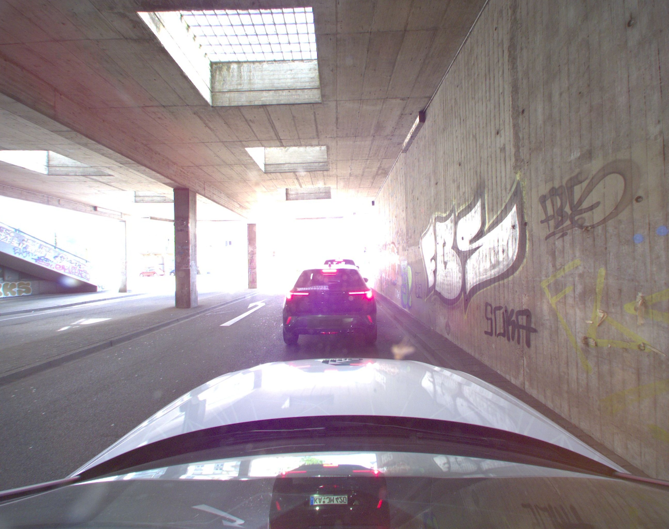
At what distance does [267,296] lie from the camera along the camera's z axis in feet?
39.9

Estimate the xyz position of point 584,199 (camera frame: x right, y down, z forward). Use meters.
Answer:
(2.03, -0.52, 2.07)

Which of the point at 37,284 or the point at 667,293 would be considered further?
the point at 37,284

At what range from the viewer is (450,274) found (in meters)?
4.59

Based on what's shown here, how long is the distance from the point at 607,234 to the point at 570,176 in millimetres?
600

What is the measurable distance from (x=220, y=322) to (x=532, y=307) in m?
6.77

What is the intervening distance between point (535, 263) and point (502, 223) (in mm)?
701

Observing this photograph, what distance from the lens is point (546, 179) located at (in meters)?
2.45

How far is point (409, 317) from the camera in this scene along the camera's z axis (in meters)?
6.66

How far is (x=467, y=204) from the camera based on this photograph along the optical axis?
3936 millimetres

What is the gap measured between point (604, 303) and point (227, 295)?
12.8 m

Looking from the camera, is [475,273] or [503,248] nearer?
[503,248]

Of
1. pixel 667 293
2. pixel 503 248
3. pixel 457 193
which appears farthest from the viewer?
pixel 457 193

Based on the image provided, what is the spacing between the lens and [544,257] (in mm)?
2484

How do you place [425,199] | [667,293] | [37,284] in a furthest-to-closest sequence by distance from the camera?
[37,284] > [425,199] > [667,293]

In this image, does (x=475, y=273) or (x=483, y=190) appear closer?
(x=483, y=190)

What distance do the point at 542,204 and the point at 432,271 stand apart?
302cm

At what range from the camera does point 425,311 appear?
19.5ft

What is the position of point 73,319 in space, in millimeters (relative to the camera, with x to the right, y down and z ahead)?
(-8036, 1693, 7583)

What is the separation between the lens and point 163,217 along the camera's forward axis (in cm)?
1657

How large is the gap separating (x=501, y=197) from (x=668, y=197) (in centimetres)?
160

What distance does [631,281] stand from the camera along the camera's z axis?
5.77ft

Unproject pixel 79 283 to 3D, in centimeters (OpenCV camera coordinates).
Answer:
(-1571, 124, 1512)
